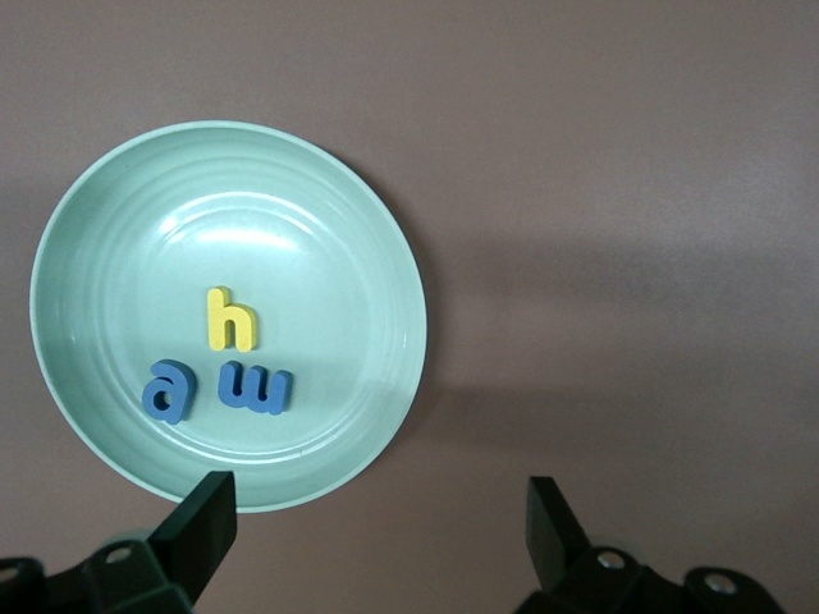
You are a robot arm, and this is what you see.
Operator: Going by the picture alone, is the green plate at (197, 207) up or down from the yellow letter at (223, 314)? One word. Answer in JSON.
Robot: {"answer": "up"}
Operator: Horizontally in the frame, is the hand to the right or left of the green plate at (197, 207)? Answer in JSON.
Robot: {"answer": "right"}
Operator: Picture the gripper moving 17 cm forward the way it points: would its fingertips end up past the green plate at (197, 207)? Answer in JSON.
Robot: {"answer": true}
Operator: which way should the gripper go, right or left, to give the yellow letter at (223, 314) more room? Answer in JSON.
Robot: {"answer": "right"}
